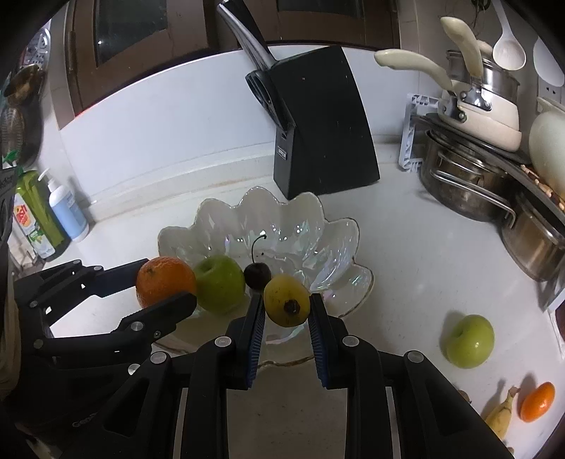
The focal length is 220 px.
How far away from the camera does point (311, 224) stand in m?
0.215

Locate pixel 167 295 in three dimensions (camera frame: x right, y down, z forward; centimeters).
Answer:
(-7.6, 3.4, 12.3)

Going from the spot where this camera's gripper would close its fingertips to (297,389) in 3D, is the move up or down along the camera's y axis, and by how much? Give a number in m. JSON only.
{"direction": "down", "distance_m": 0.079}

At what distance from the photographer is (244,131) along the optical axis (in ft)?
1.137

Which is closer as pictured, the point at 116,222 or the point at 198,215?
the point at 198,215

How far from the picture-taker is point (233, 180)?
39.2 cm

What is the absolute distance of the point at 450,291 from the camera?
188mm

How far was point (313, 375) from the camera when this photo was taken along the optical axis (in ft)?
0.496

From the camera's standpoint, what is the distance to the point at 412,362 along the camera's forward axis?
6.1cm

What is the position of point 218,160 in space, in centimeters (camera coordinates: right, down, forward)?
(-12.4, -15.2, 37.0)

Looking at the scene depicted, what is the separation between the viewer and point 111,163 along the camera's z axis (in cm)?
31.5

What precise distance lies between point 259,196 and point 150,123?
0.897 feet

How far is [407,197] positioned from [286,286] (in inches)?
12.19

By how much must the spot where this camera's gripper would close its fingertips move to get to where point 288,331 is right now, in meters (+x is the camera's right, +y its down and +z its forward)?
(0.001, 0.035, 0.036)

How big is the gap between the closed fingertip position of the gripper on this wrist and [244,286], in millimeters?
69

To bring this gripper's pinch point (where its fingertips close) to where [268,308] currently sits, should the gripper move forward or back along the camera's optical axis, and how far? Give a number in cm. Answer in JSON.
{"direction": "back", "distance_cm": 2.1}

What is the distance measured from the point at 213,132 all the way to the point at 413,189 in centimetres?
37.4

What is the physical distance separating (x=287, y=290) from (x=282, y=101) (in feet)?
0.738

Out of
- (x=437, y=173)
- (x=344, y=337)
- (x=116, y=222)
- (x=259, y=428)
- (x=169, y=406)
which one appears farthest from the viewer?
(x=116, y=222)

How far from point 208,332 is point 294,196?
0.229 metres

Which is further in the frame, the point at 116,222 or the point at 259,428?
the point at 116,222

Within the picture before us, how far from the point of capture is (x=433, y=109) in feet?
0.941

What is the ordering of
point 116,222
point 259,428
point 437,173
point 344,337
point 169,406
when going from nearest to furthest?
1. point 169,406
2. point 344,337
3. point 259,428
4. point 437,173
5. point 116,222

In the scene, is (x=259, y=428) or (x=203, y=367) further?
(x=259, y=428)

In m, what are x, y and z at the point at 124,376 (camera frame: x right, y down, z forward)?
(-0.064, 0.053, 0.056)

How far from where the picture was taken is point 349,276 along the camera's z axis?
0.533ft

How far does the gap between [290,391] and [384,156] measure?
1.491 ft
